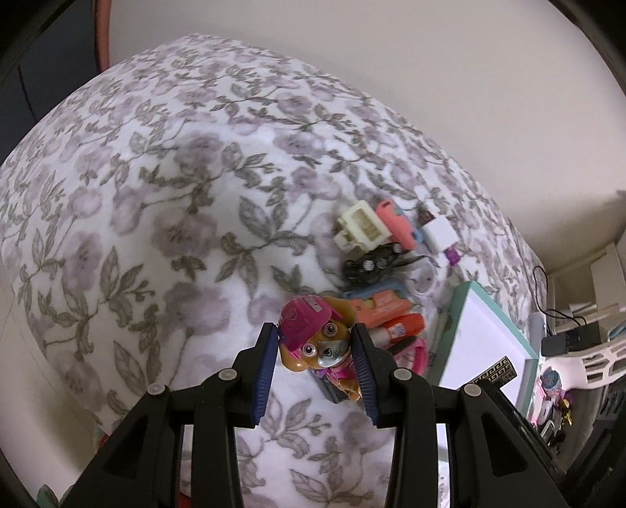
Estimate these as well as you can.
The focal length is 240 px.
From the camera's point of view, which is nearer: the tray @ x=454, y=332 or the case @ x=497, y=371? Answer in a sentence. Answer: That's the case.
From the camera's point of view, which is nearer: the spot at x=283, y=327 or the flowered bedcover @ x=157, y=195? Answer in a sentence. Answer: That's the spot at x=283, y=327.
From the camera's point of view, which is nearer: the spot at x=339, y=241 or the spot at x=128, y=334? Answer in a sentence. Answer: That's the spot at x=128, y=334.
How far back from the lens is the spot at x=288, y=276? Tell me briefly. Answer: Roughly 0.234 metres from the viewpoint.
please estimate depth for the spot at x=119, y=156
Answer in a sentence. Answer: It's about 0.214 metres away.
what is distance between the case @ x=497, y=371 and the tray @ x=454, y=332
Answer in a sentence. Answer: The distance is about 0.109 metres.
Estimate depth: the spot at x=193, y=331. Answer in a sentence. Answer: I'd say 0.190 metres.
